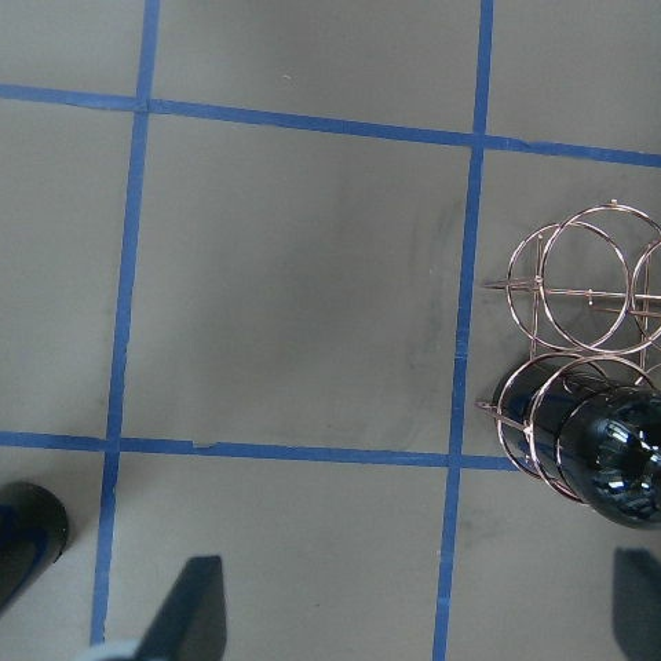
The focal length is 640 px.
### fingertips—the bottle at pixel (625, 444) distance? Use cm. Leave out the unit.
18.6

